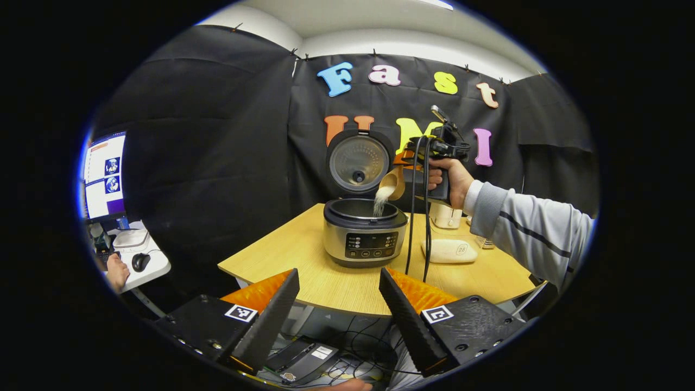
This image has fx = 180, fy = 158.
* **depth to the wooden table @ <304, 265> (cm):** 41.5
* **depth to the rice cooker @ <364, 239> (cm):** 37.9
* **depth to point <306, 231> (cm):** 64.9
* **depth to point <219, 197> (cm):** 70.1
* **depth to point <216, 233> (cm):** 69.4
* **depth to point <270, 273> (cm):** 35.9
